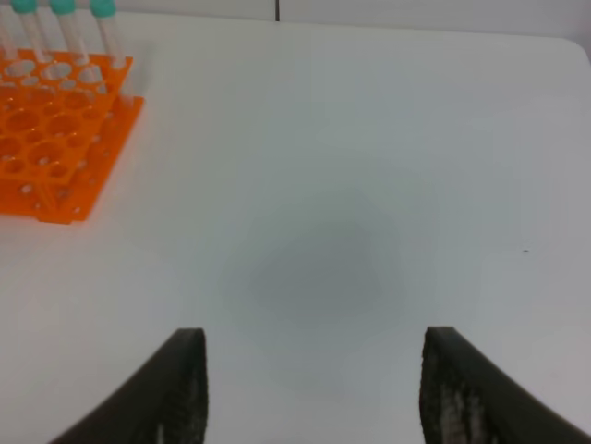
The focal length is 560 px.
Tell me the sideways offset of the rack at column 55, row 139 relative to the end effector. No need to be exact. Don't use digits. one hundred eighty-two millimetres left
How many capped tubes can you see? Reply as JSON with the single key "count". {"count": 3}
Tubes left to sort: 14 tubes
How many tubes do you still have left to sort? 14 tubes
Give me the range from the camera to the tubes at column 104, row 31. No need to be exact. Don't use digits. four hundred seventy-nine millimetres
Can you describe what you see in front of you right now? I see a mostly empty white tabletop with an orange rack full of round holes at the upper left, partly out of view. Clear tubes with teal caps stand along the far side of the rack. My two dark gripper fingers show at the bottom of the view.
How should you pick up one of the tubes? Grip it gently near the cap and lift it straight up so it clears its hole without tipping.
